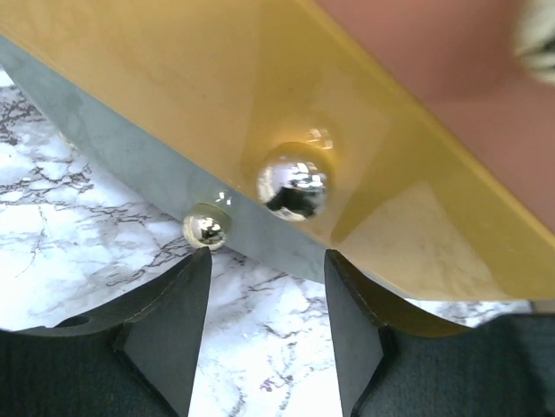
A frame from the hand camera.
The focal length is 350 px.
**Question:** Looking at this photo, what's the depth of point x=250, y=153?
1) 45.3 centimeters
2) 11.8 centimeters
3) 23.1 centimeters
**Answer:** 2) 11.8 centimeters

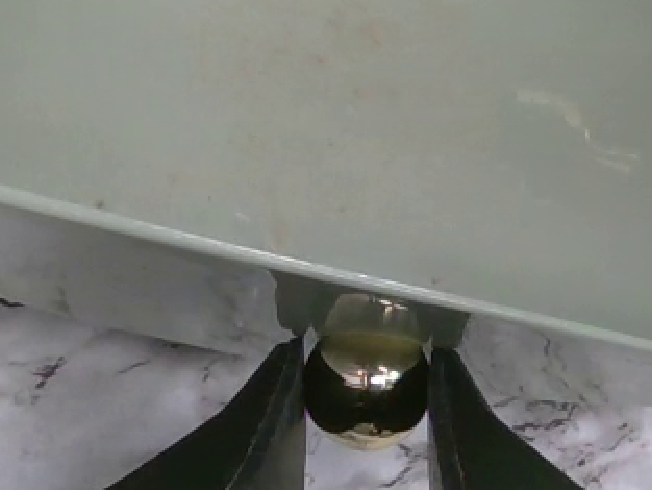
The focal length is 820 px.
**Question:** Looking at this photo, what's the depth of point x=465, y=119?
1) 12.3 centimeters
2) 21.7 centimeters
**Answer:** 2) 21.7 centimeters

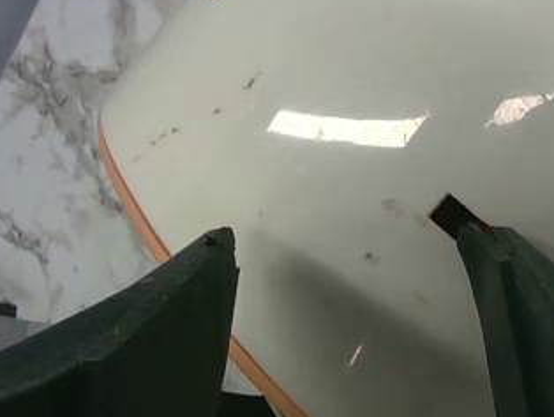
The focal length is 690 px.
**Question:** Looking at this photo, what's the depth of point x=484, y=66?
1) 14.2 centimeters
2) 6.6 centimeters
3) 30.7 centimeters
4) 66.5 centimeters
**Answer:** 1) 14.2 centimeters

